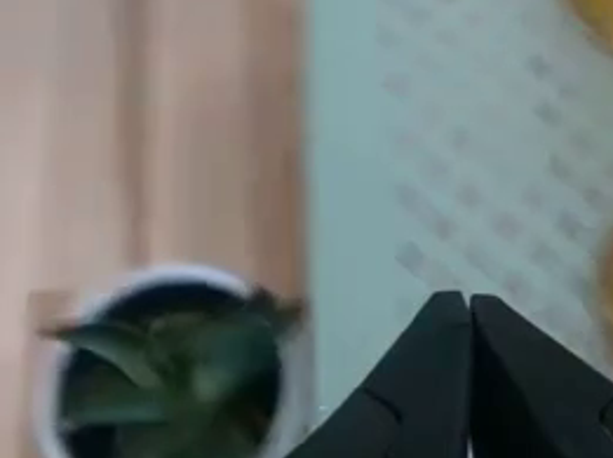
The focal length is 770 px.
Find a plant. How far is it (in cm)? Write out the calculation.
Position in the image: (177, 381)
Endpoints: (62, 397), (277, 381)
Apparent size = √((277 − 62)² + (397 − 381)²) = 216 px
Physical size ≈ 5.8 cm
Depth = focal length × physical size ÷ apparent size = 770 × 5.8 ÷ 216 = 20.7 cm
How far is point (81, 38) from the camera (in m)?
0.354
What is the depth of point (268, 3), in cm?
37.6
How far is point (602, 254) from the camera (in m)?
0.185
